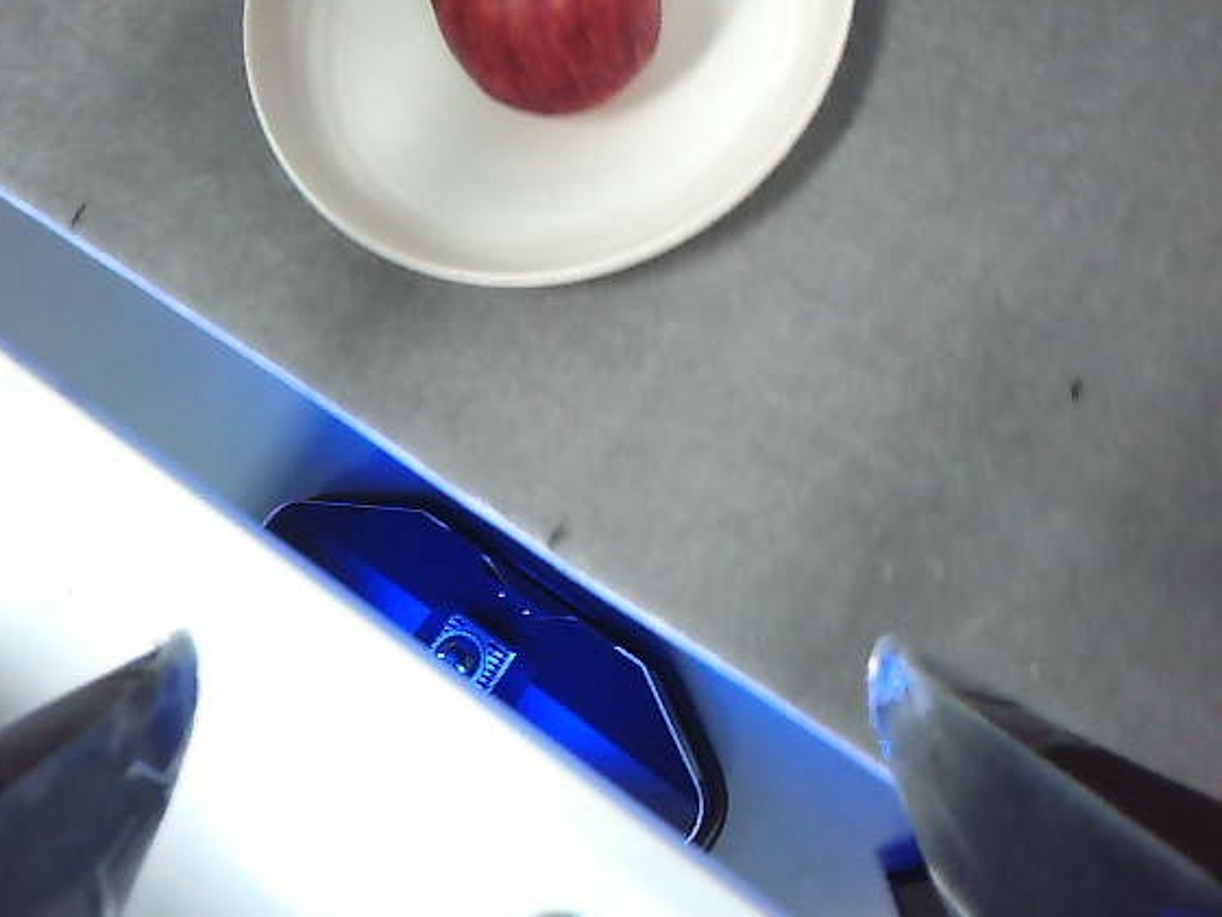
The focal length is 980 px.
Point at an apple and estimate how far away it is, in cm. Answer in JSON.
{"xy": [552, 33], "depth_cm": 28.6}
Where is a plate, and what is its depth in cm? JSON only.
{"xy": [473, 190], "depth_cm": 34.3}
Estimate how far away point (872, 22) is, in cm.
32.6
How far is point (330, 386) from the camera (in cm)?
34.6
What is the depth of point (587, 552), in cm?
32.2
